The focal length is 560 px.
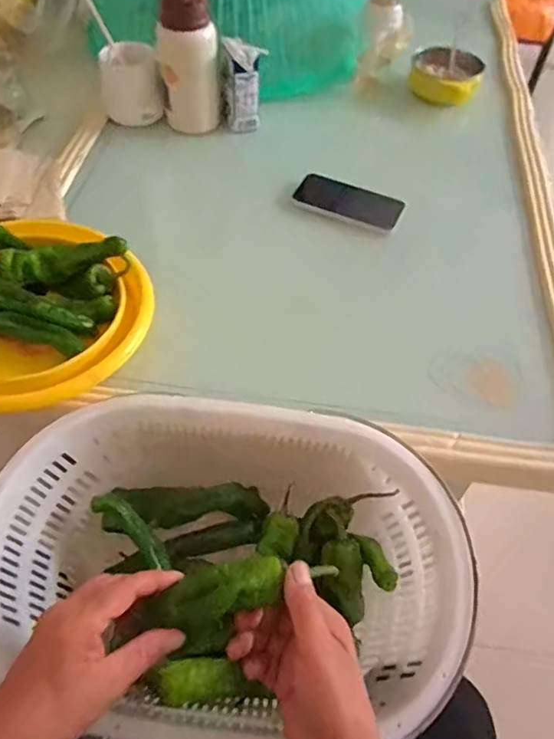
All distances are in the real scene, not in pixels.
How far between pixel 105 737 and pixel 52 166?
2.244 ft

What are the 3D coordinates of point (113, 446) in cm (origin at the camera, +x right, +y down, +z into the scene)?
(-15.9, 7.6, 54.2)

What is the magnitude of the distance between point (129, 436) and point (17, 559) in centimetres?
14.2

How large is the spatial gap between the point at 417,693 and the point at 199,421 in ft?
0.947

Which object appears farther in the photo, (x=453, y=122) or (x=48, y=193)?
(x=453, y=122)

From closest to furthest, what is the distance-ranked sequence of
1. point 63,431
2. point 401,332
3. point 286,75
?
point 63,431 < point 401,332 < point 286,75

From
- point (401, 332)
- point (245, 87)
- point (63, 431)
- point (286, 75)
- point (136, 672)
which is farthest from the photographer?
point (286, 75)

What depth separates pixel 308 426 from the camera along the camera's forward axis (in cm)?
51.9

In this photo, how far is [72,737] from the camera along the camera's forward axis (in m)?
0.325

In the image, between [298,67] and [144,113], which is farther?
[298,67]

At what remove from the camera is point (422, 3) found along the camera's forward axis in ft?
3.734

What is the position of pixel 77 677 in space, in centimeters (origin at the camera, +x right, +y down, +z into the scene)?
(-12.1, 18.6, 32.9)

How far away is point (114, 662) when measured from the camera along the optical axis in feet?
1.140

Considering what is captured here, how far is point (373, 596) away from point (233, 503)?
0.164m

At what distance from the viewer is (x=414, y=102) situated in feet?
3.121

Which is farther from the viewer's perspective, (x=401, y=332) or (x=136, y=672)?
(x=401, y=332)

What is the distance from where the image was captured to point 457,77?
0.934 metres

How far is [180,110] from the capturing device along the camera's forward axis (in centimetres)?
82.5

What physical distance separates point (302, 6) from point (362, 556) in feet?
2.799

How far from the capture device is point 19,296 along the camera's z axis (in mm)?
562

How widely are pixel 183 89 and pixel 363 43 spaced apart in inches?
12.18

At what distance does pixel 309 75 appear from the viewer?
3.102 feet

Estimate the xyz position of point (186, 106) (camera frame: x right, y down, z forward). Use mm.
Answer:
(-129, -376, 823)
